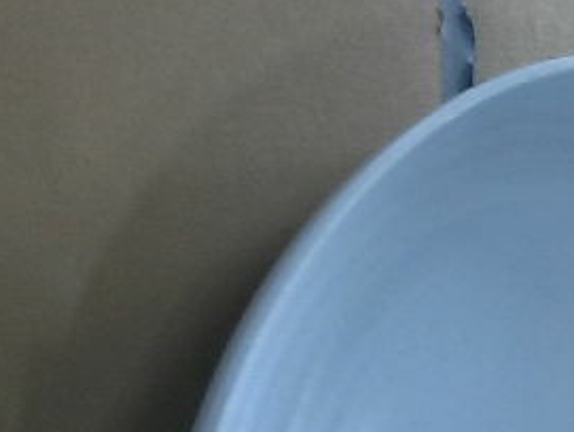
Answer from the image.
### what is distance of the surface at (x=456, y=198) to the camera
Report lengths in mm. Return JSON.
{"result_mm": 202}

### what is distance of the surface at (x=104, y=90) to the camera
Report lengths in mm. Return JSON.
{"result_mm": 173}

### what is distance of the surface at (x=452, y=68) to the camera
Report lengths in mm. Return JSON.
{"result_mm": 212}

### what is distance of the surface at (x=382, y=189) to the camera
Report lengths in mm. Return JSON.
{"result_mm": 173}

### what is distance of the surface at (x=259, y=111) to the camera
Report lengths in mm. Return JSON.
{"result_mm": 189}

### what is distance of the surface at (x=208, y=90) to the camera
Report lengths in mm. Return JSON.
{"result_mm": 183}

